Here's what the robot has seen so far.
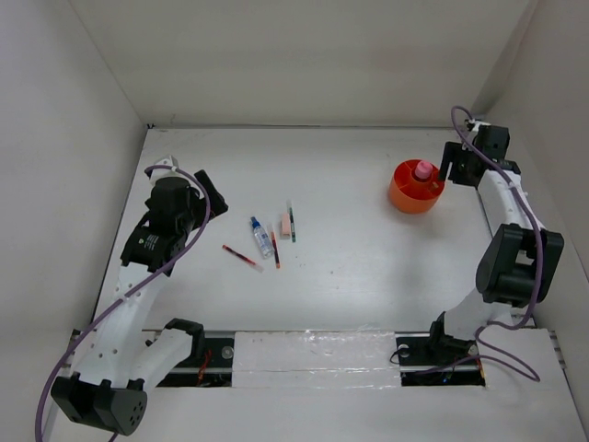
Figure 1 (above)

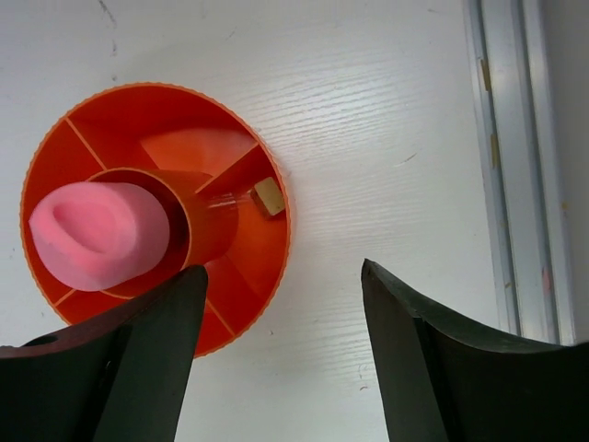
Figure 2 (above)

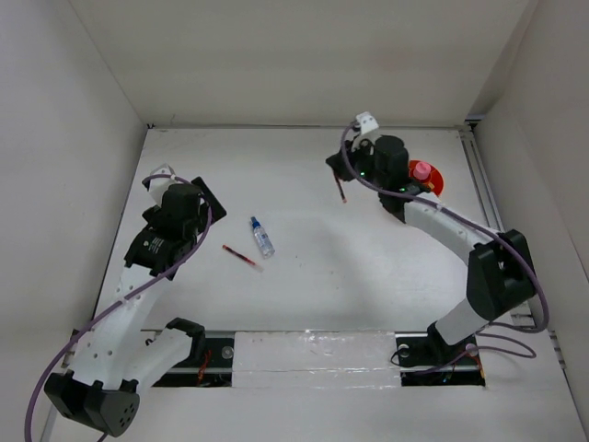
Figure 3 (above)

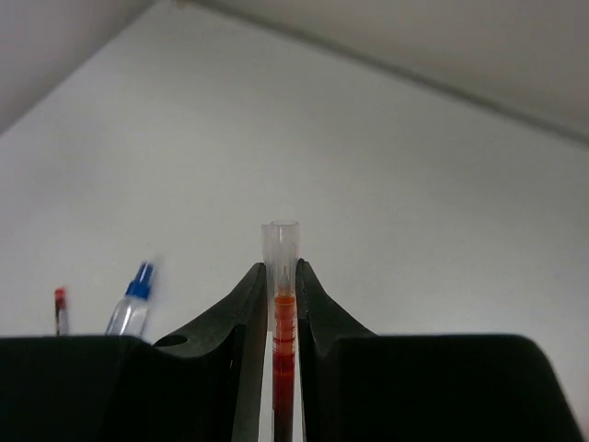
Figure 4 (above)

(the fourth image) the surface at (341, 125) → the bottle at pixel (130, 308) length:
0.317m
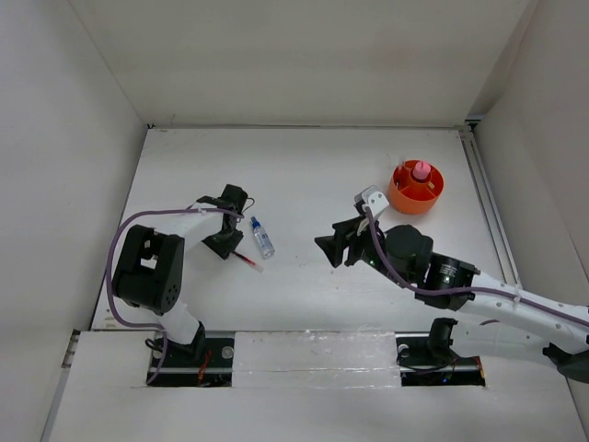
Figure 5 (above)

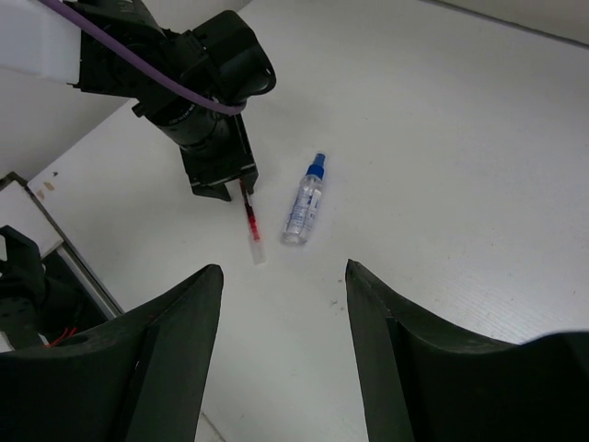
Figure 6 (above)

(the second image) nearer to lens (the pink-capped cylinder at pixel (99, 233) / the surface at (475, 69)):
the pink-capped cylinder at pixel (99, 233)
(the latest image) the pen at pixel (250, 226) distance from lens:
0.483m
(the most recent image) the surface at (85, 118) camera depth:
0.663m
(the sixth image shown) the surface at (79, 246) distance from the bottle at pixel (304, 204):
0.337m
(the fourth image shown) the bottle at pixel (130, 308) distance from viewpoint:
0.370m
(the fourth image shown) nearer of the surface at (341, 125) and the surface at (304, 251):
the surface at (304, 251)
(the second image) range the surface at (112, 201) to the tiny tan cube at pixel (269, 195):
0.114m
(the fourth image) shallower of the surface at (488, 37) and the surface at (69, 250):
the surface at (488, 37)
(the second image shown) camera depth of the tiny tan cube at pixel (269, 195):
0.236m
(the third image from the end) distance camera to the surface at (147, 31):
0.610m
